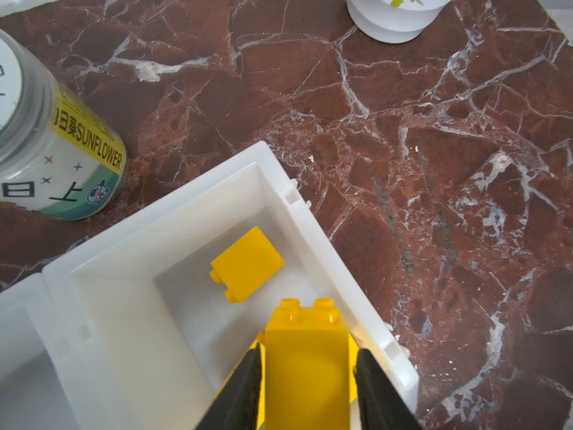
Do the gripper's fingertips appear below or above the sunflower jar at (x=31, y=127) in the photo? In the photo, the gripper's fingertips are below the sunflower jar at (x=31, y=127).
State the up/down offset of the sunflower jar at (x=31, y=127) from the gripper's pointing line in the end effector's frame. A correction of 70 millimeters up.
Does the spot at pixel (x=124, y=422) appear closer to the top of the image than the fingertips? Nope.
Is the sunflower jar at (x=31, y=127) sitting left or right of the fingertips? left
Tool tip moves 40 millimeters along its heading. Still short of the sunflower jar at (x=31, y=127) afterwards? Yep.
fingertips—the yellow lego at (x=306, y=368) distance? 13 millimeters.
